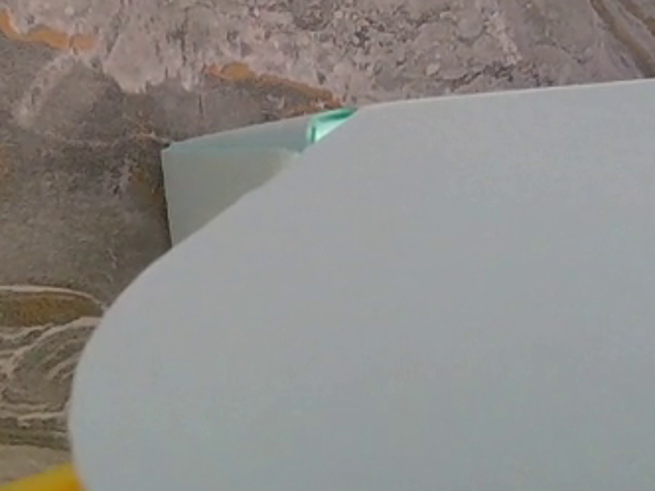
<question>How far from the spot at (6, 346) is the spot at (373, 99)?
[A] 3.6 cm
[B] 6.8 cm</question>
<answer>[B]</answer>
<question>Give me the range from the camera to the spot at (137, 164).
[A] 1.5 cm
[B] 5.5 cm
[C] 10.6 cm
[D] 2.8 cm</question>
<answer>[C]</answer>
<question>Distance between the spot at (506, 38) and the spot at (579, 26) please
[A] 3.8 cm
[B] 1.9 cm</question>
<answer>[B]</answer>
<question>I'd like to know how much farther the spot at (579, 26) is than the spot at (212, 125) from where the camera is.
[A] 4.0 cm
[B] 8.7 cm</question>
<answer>[A]</answer>
